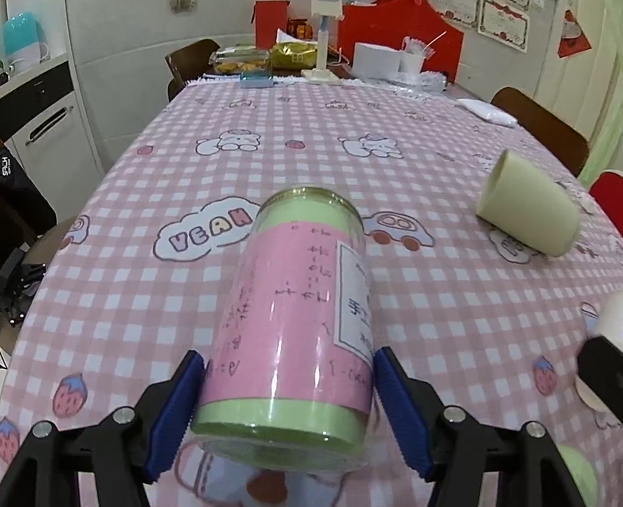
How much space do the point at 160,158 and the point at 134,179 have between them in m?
0.047

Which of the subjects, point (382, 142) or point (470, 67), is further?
point (470, 67)

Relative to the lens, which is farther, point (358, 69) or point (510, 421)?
point (358, 69)

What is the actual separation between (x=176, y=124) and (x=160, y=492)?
43.5 cm

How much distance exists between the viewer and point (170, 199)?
0.849 feet

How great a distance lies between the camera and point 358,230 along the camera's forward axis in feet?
0.518

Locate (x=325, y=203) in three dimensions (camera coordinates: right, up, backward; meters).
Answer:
(0.007, 0.025, -0.153)

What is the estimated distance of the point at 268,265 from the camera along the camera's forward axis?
12.3 centimetres

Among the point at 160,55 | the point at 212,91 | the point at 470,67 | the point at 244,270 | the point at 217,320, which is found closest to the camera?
the point at 244,270

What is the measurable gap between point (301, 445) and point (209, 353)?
0.102 meters

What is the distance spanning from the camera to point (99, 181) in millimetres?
1146

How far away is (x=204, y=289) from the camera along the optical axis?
0.192m

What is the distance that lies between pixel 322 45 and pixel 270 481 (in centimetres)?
71.6

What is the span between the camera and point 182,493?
104 mm

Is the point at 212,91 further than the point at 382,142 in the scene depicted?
Yes

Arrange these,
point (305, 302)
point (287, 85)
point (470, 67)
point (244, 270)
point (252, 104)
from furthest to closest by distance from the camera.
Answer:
point (470, 67) → point (287, 85) → point (252, 104) → point (244, 270) → point (305, 302)

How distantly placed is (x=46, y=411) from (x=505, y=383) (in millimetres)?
298

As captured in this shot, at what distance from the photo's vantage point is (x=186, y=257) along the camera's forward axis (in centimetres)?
21.1

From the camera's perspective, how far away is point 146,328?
167 millimetres

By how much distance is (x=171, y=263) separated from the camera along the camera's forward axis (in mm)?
205

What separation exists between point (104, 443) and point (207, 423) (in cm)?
3.5

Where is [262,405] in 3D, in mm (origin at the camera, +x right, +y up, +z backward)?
(-14, -44, -80)

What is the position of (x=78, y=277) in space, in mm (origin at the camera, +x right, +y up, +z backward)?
(-180, -16, -185)
